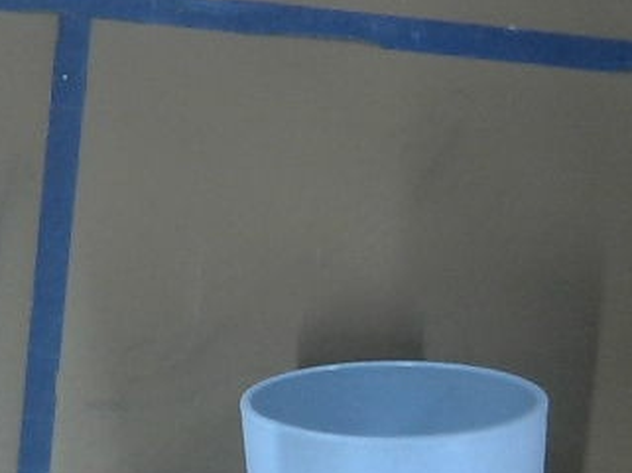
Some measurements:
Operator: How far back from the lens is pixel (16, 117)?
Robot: 27.2 cm
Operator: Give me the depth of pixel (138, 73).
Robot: 27.6 cm
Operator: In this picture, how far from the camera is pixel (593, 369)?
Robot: 28.8 cm
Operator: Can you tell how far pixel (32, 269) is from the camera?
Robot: 27.1 cm
